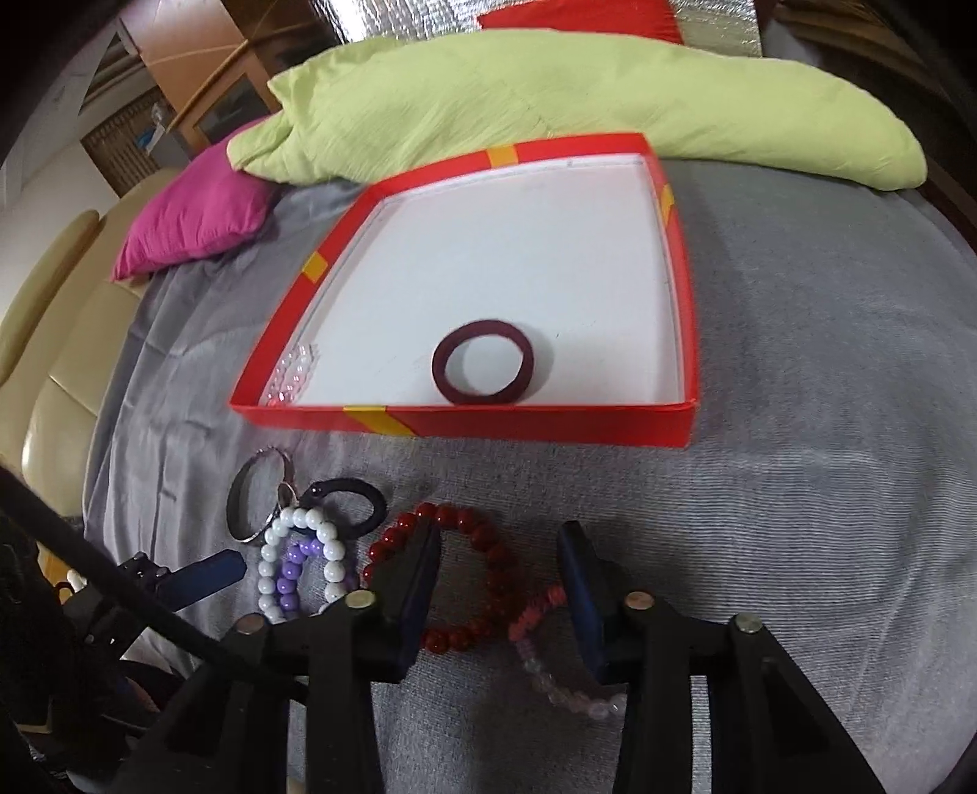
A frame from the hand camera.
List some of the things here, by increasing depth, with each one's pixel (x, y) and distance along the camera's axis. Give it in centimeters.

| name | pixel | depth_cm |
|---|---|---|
| pink clear bead bracelet | [598, 710] | 10.0 |
| red bead bracelet | [505, 600] | 12.5 |
| black bangle | [317, 491] | 15.7 |
| maroon hair tie | [510, 394] | 16.0 |
| white bead bracelet | [280, 573] | 16.2 |
| black bangle | [242, 534] | 18.9 |
| pink clear bead bracelet | [292, 371] | 23.7 |

